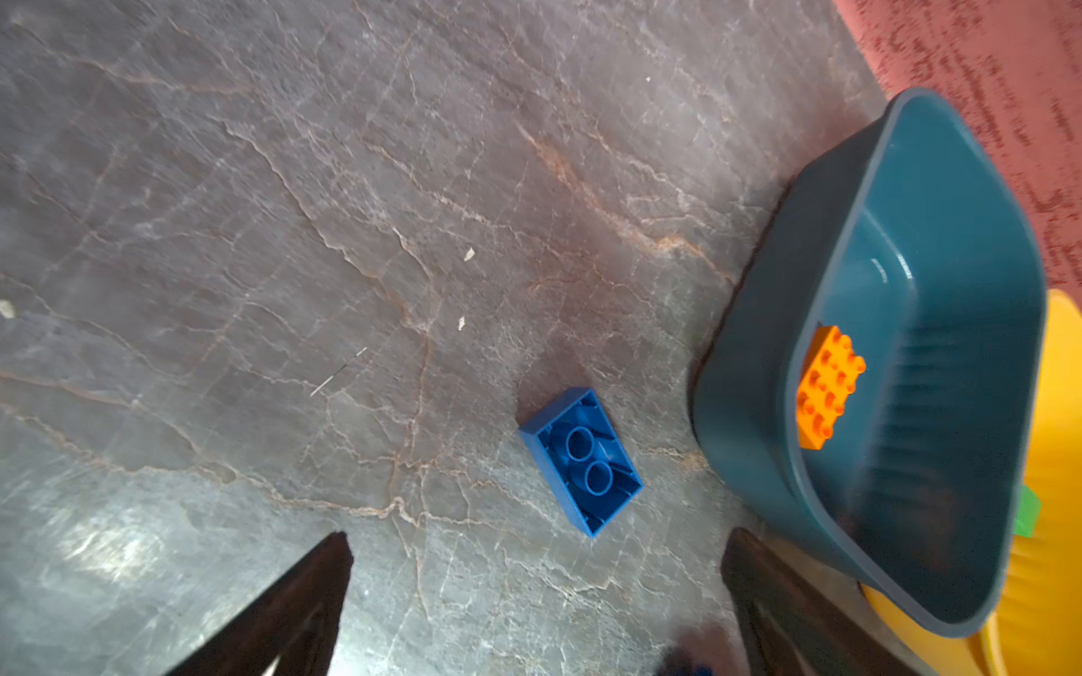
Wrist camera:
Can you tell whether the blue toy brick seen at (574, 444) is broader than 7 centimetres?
no
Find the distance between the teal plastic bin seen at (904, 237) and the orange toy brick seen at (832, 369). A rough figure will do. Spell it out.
fourteen centimetres
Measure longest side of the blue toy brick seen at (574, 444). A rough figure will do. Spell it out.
five centimetres
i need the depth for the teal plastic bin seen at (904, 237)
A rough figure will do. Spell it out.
twenty-seven centimetres
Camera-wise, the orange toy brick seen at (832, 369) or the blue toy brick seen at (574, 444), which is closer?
the blue toy brick
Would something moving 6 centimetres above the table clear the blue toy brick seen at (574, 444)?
yes
